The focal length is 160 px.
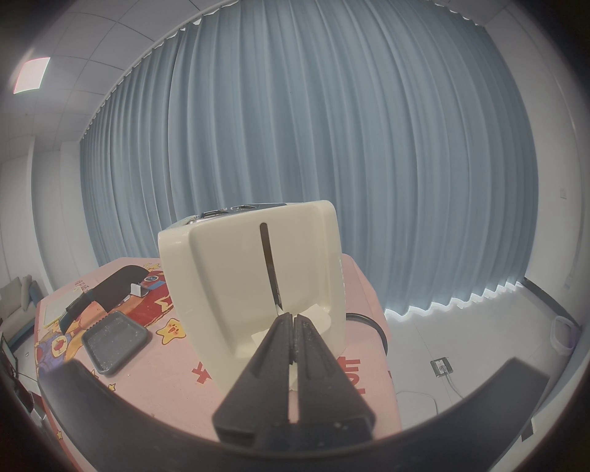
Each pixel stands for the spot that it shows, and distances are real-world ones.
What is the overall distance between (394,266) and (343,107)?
1006 millimetres

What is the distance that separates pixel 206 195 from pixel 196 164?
231 mm

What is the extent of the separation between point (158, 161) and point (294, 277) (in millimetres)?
1495

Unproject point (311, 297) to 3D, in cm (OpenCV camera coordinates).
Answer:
(1.2, 4.6, 11.2)

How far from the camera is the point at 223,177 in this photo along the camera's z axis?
909 millimetres

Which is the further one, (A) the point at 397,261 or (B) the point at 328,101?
(A) the point at 397,261

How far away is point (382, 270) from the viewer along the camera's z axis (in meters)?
0.933

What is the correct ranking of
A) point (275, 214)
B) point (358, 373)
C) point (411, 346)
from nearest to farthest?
point (275, 214)
point (358, 373)
point (411, 346)

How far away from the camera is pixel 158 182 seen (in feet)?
3.249

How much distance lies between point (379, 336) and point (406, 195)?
91.1 cm

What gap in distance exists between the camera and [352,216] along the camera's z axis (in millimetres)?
870

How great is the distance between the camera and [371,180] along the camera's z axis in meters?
0.806

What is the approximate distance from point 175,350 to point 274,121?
1.007m

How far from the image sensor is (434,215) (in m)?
0.786

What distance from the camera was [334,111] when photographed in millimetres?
738

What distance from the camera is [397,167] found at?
0.765 m

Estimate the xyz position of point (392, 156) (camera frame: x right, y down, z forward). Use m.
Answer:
(0.547, -0.444, 0.748)

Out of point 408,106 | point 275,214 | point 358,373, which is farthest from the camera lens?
point 408,106

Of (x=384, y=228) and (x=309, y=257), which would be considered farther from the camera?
(x=384, y=228)

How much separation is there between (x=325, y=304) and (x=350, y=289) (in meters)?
0.168

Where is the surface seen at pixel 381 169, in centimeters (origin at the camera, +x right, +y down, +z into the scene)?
(48.1, -36.5, 77.8)

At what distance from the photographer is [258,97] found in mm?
762

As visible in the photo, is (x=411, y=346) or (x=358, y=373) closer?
(x=358, y=373)
